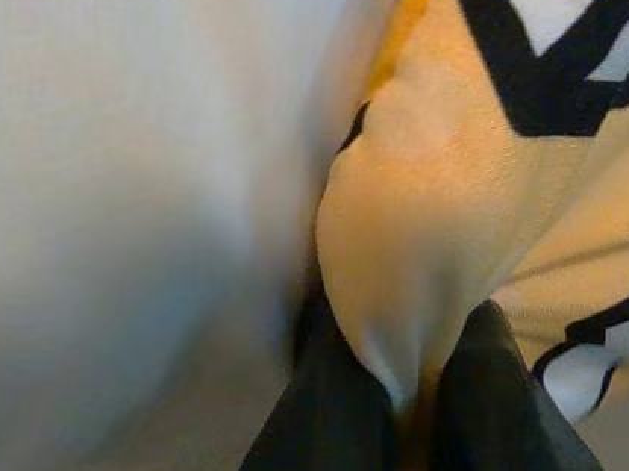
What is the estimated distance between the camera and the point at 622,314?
0.10 metres

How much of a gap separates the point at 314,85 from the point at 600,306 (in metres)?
0.06

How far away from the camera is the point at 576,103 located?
0.07 meters

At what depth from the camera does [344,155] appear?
71 mm

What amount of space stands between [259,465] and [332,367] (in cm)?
1.2

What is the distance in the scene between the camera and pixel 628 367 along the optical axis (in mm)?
105

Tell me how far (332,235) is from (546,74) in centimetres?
2.9

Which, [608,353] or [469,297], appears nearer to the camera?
[469,297]

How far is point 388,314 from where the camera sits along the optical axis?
0.07 metres

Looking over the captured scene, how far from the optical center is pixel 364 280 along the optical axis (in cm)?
6.7

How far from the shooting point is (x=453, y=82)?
0.220 ft

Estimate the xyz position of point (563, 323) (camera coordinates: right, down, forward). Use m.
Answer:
(0.039, 0.014, 0.095)

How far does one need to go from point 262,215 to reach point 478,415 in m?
0.04

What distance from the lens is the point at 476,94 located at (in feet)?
0.22

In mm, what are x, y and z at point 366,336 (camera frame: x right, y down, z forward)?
(6, 11, 67)

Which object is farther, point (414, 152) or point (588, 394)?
point (588, 394)

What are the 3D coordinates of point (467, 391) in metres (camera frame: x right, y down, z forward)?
(0.016, 0.017, 0.064)

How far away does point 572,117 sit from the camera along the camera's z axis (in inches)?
2.70

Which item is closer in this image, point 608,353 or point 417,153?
point 417,153

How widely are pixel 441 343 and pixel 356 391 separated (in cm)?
1.2
